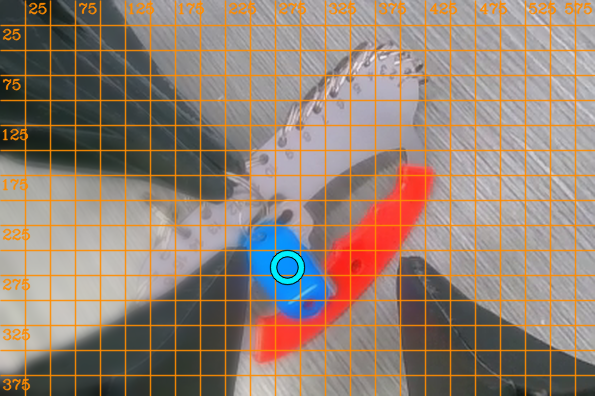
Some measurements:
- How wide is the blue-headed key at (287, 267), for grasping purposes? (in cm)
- About 2.2 cm
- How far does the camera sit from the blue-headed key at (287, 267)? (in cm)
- About 21.2 cm
